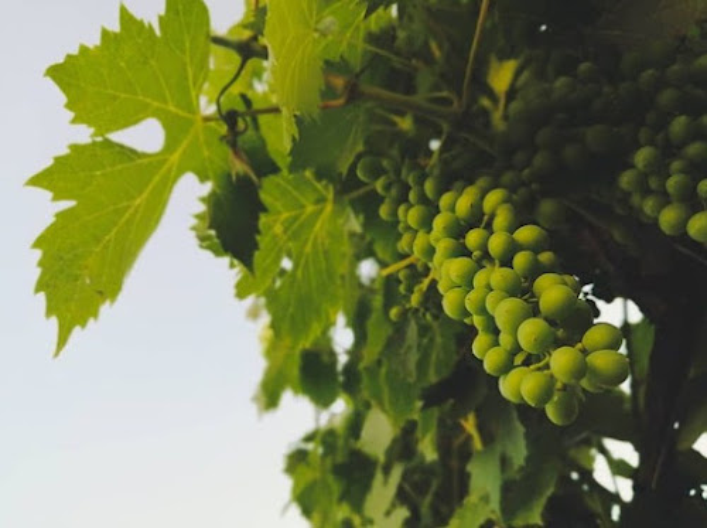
Query: Would the green grape cluster located at <508, 292> make it through a 10 cm-wide passage?
Result: Yes
Query: Does a 3 cm opening suffice to grasp the unripe green grape located at <607, 368> across its width?
Result: Yes
